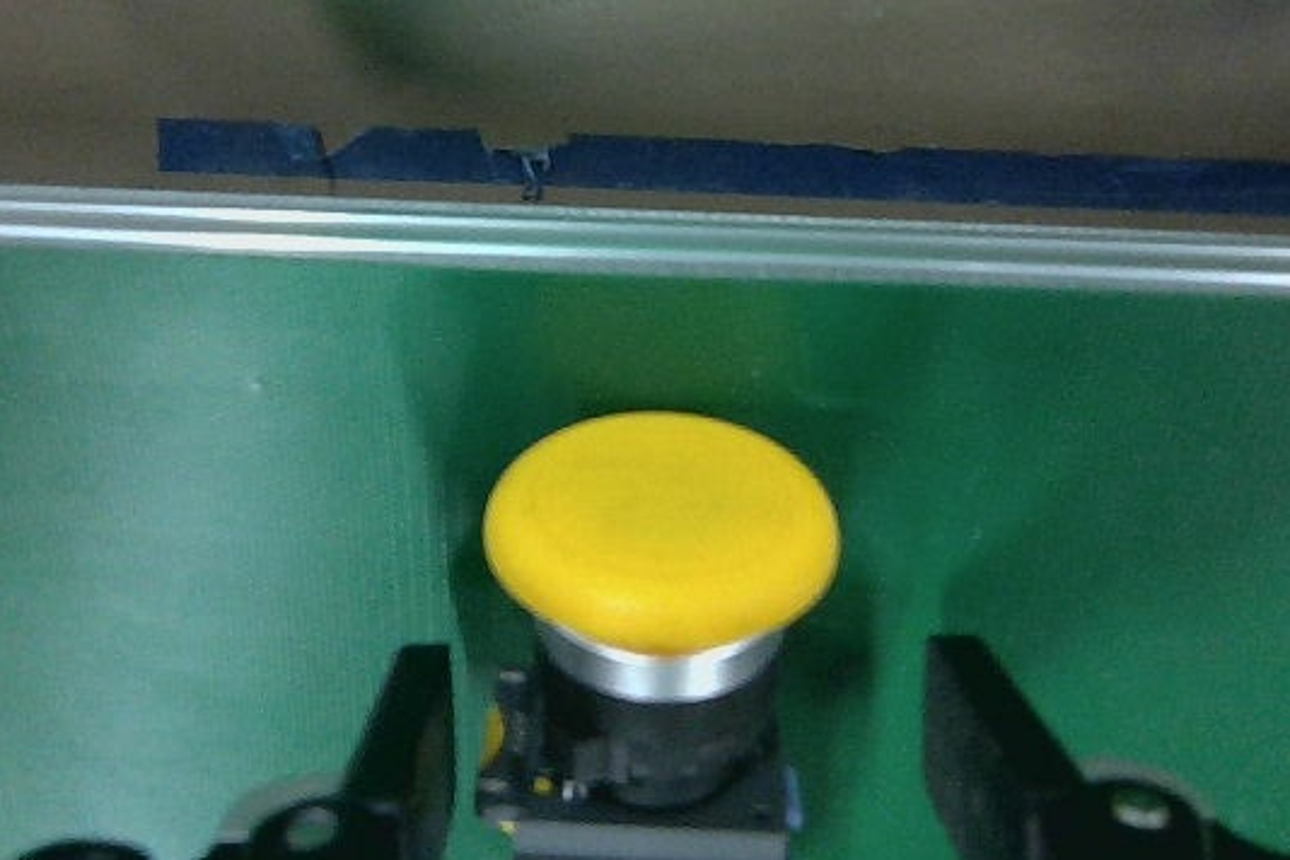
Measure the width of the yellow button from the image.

approximately 40 millimetres

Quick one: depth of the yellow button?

approximately 125 millimetres

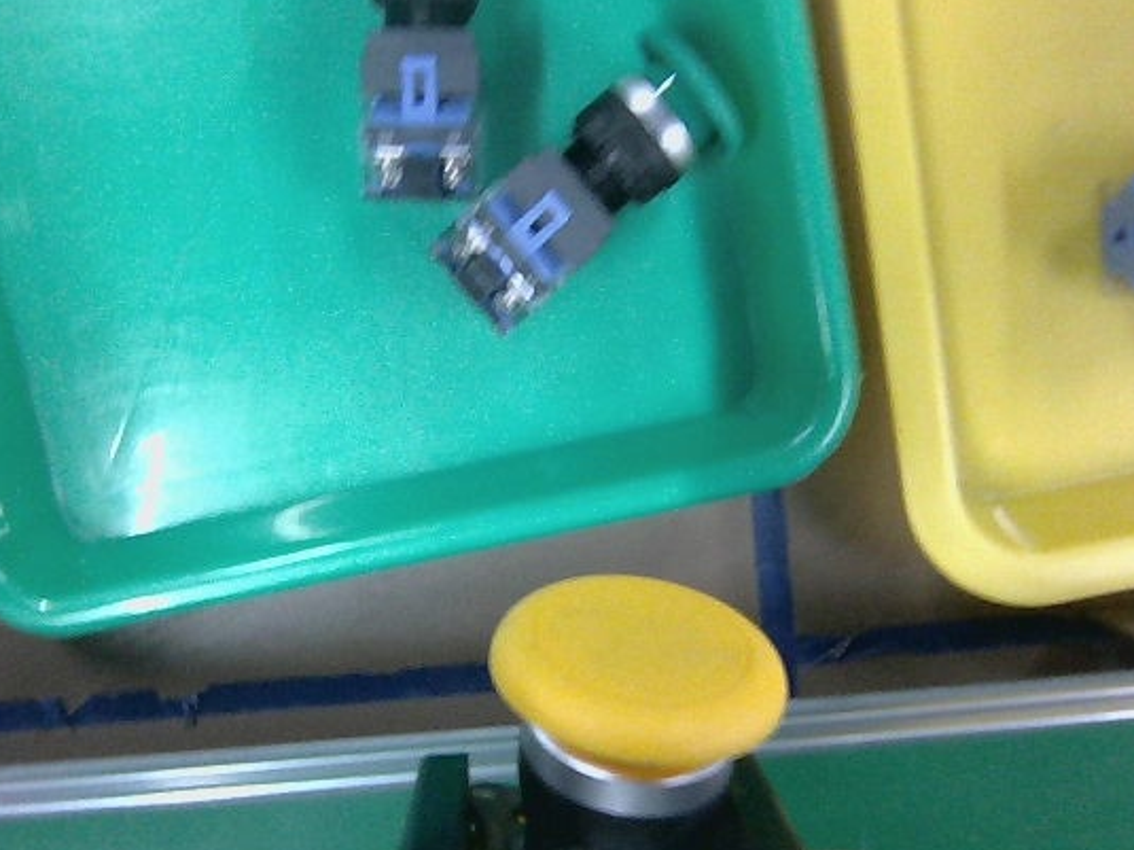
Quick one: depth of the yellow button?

approximately 137 millimetres

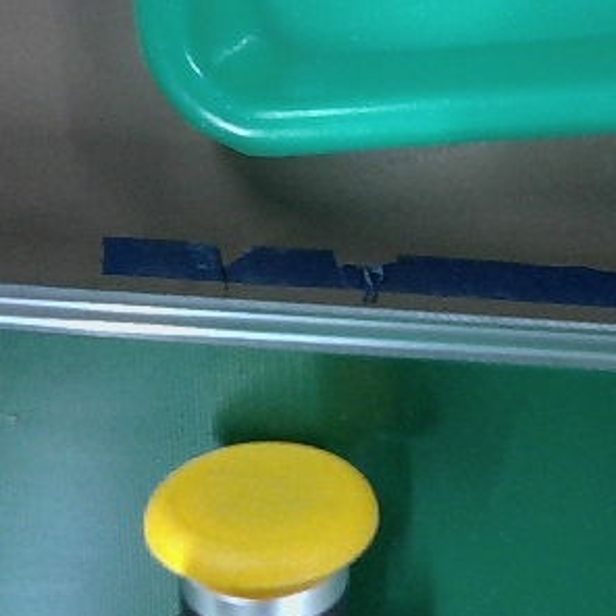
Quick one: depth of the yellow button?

approximately 166 millimetres

